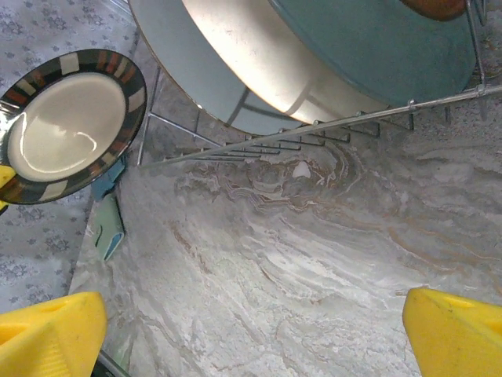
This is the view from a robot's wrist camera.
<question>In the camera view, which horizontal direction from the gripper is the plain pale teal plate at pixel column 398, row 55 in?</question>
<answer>right</answer>
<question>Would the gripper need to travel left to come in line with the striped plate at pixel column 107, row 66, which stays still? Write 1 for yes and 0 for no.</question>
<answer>1</answer>
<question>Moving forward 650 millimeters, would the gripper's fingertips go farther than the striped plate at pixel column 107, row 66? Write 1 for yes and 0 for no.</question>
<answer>1</answer>
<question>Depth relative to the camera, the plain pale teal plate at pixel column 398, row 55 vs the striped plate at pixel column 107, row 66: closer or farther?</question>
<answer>closer</answer>
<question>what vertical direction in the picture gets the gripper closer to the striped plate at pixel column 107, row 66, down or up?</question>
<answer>up</answer>
